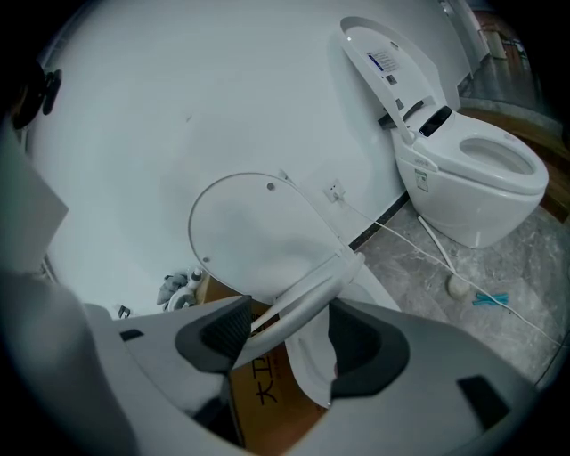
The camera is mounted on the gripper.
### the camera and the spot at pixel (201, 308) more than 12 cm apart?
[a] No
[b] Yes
a

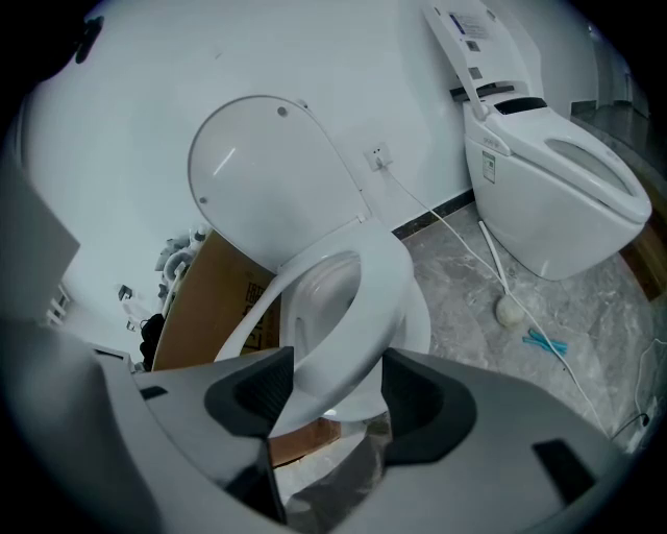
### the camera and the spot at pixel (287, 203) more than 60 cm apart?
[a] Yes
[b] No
b

